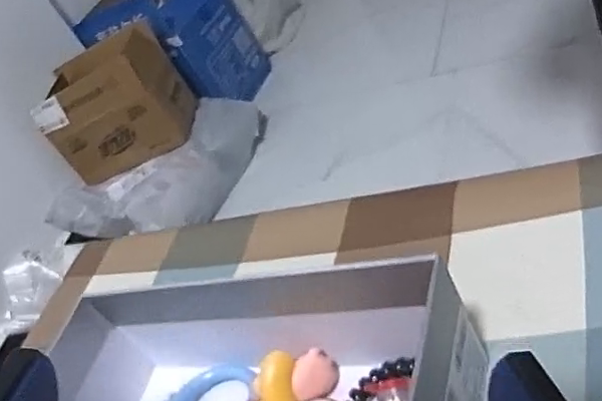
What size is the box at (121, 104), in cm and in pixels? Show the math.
Actual size ≈ 29.3 cm
Opposite edges: (56, 148), (175, 69)
Apparent size = √((175 - 56)² + (148 - 69)²) = 143 px
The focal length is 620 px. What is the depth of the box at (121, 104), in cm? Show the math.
Depth = focal length · actual size / apparent size = 620 · 29.3 / 143 = 127.0 cm
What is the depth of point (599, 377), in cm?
19.3
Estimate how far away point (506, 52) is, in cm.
113.9
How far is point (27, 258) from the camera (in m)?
1.145
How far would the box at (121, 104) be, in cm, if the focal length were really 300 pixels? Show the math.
Depth = focal length · actual size / apparent size = 300 · 29.3 / 143 = 61.5 cm
